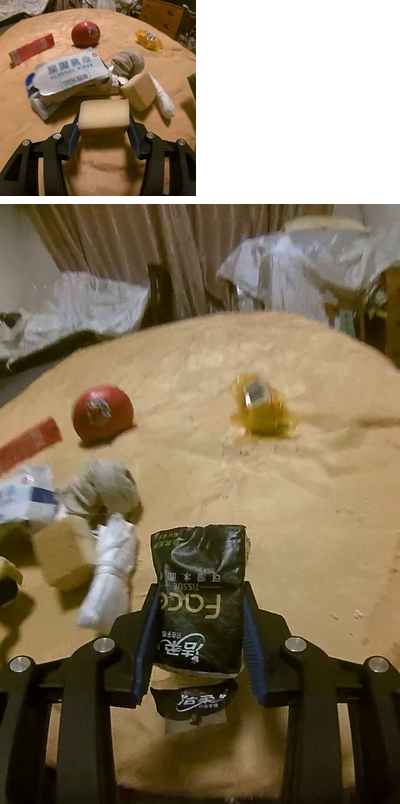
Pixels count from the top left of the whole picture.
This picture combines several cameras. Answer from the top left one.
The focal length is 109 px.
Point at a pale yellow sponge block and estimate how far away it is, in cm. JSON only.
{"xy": [104, 115], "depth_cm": 9.9}
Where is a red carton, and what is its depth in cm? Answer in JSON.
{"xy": [32, 49], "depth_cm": 21.4}
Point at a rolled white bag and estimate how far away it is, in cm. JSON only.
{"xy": [163, 99], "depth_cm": 14.7}
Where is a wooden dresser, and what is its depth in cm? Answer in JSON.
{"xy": [162, 16], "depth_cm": 98.4}
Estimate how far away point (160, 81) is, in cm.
20.4
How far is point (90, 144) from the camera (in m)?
0.114
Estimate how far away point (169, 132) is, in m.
0.130
